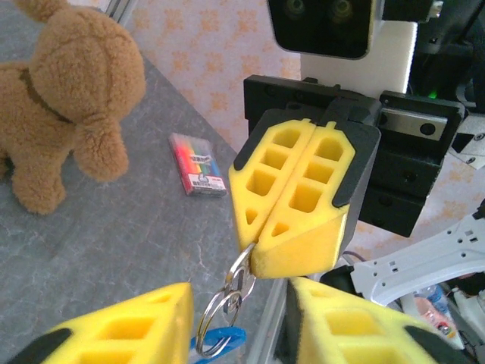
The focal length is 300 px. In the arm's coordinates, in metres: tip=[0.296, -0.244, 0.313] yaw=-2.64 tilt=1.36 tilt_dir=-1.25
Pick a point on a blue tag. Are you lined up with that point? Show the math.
Blue tag: at (236, 334)
Spot straight below the gripper: (230, 299)
Offset right in the picture ~ 0.013 m
Offset up in the picture ~ -0.004 m
Picture right, in the arm's axes = (cos(yaw), sin(yaw)) = (cos(-2.64), sin(-2.64)) = (-0.877, -0.481)
Picture up, in the arm's axes = (-sin(yaw), cos(yaw)) = (0.481, -0.877)
Move = offset right * picture right + offset up * picture up = 0.013 * (-0.877, -0.481) + (-0.004) * (0.481, -0.877) = (-0.013, -0.003) m
Target = tip + move = (0.296, -0.244) + (-0.013, -0.003) = (0.283, -0.247) m
Length of the move = sqrt((-0.013)**2 + (-0.003)**2) = 0.013 m
Lined up (within 0.02 m)? 0.013 < 0.02, so yes
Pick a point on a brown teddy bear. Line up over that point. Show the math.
Brown teddy bear: at (66, 98)
Spot straight below the gripper: (230, 299)
Offset right in the picture ~ -0.104 m
Offset up in the picture ~ 0.220 m
Picture right, in the arm's axes = (cos(yaw), sin(yaw)) = (cos(-2.64), sin(-2.64)) = (-0.877, -0.481)
Picture up, in the arm's axes = (-sin(yaw), cos(yaw)) = (0.481, -0.877)
Move = offset right * picture right + offset up * picture up = -0.104 * (-0.877, -0.481) + 0.220 * (0.481, -0.877) = (0.197, -0.143) m
Target = tip + move = (0.296, -0.244) + (0.197, -0.143) = (0.493, -0.387) m
Length of the move = sqrt(0.197**2 + (-0.143)**2) = 0.243 m
Lined up to begin with (within 0.02 m)? 0.243 >= 0.02, so no
